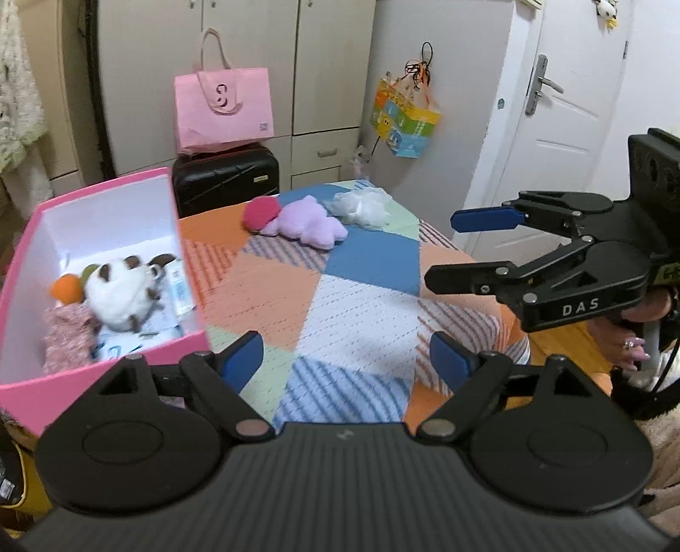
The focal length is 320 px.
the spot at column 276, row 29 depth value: 0.88m
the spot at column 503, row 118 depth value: 0.81m
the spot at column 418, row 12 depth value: 0.87m
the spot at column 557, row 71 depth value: 0.75m
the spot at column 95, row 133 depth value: 0.91m
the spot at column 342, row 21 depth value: 0.97m
